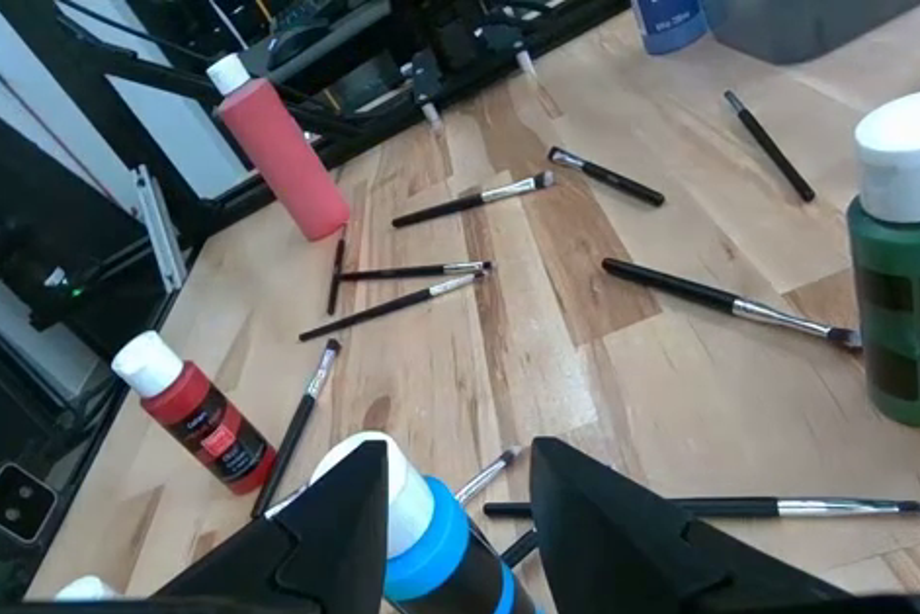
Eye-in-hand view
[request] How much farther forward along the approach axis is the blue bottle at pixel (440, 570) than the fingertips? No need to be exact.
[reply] 0.04 metres
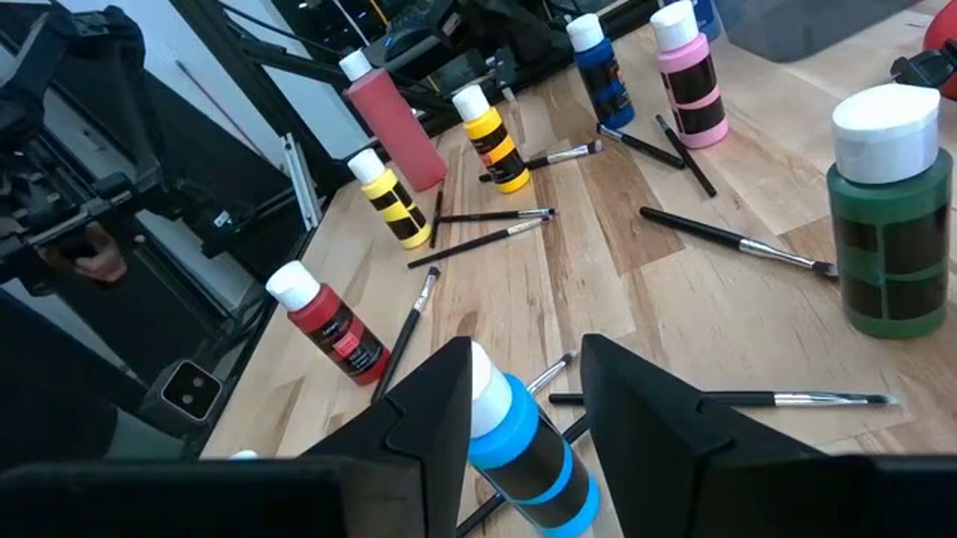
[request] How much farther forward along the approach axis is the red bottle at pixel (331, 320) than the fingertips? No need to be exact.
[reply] 0.19 metres
